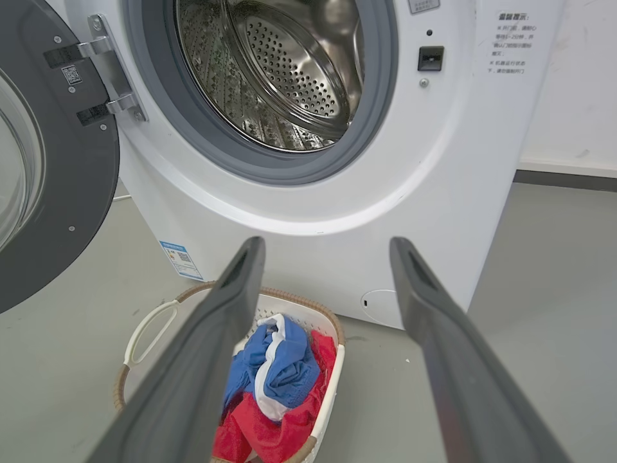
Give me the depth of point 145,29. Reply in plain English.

Depth: 15.5 in.

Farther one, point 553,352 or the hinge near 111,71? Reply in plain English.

Point 553,352, by depth.

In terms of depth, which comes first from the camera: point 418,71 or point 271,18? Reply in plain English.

Point 418,71 is closer to the camera.

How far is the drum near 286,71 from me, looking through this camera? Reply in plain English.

Depth: 29.3 in.

